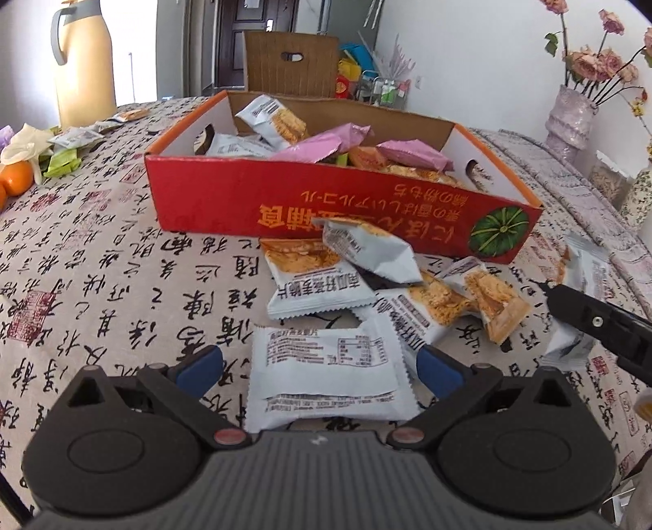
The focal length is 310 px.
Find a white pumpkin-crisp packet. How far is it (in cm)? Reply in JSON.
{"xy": [370, 247], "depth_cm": 17.0}
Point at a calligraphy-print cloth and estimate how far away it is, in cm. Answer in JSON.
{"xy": [96, 285], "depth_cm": 17.7}
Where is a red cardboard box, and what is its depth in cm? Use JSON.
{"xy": [200, 194], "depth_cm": 20.0}
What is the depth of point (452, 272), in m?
0.219
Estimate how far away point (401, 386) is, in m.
0.142
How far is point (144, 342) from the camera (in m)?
0.155
